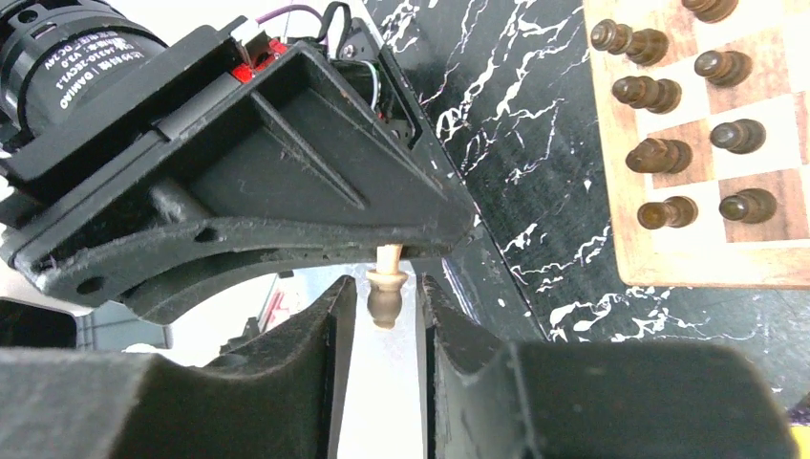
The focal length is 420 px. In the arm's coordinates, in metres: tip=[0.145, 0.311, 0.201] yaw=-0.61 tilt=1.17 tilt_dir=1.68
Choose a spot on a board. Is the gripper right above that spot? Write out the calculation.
Board: pixel (718, 252)
Going straight down, the gripper lands at: (623, 245)
Error right in the picture ≈ 0.047 m
Error up in the picture ≈ 0.001 m
Picture right, in the arm's axes = (cos(yaw), sin(yaw)) = (cos(-0.61), sin(-0.61)) = (0.820, -0.573)
Picture up, in the arm's axes = (-sin(yaw), cos(yaw)) = (0.573, 0.820)
Move = error right · picture right + error up · picture up = 0.047 · (0.820, -0.573) + 0.001 · (0.573, 0.820) = (0.039, -0.026) m
New position = tip + move = (0.145, 0.311) + (0.039, -0.026) = (0.184, 0.285) m
Length of the move = √(0.039² + (-0.026)²) = 0.047 m
Lined up (within 0.02 m)? 0.047 ≥ 0.02, so no
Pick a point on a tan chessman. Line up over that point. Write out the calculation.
Tan chessman: pixel (386, 279)
Going straight down, the gripper lands at: (623, 245)
Error right in the picture ≈ 0.007 m (measured parallel to the ground, though from here the point appears left of the landing spot)
Error up in the picture ≈ 0.002 m
Picture right, in the arm's axes = (cos(yaw), sin(yaw)) = (cos(-0.61), sin(-0.61)) = (0.820, -0.573)
Picture up, in the arm's axes = (-sin(yaw), cos(yaw)) = (0.573, 0.820)
Move = error right · picture right + error up · picture up = 0.007 · (0.820, -0.573) + 0.002 · (0.573, 0.820) = (0.007, -0.002) m
New position = tip + move = (0.145, 0.311) + (0.007, -0.002) = (0.152, 0.309) m
Length of the move = √(0.007² + (-0.002)²) = 0.007 m
Already lined up (within 0.02 m)? 0.007 < 0.02, so yes
